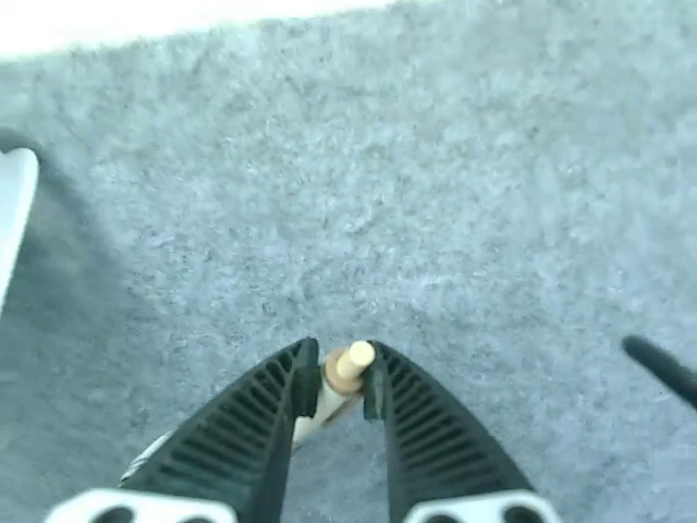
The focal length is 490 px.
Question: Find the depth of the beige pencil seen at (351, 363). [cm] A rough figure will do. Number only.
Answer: 12

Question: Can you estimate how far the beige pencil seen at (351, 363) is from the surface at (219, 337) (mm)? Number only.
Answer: 101

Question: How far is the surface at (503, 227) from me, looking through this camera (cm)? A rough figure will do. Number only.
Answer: 18

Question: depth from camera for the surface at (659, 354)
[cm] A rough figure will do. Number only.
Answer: 19

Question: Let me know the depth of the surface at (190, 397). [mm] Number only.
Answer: 212

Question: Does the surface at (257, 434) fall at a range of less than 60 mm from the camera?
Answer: no

